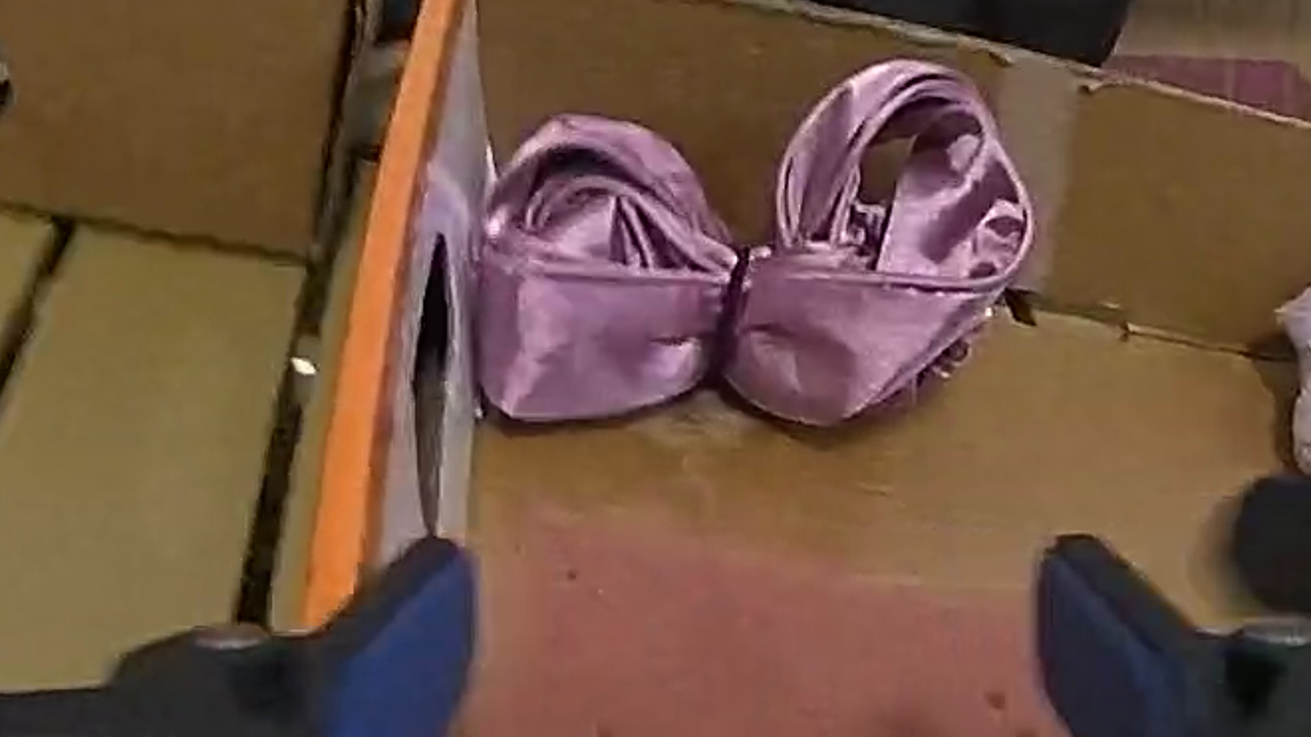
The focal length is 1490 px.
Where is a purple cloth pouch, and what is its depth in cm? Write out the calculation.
Pixel: (871, 298)
Edge pixels: (836, 421), (948, 71)
Apparent span = √((948 − 836)² + (421 − 71)²) = 367 px
Actual span ≈ 7.6 cm
Depth = focal length × actual span ÷ apparent span = 1490 × 7.6 ÷ 367 = 30.9 cm
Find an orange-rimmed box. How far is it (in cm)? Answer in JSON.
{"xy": [749, 730], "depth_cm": 24.0}
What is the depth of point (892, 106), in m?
0.304
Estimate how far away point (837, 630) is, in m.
0.266
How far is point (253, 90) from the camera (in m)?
0.289
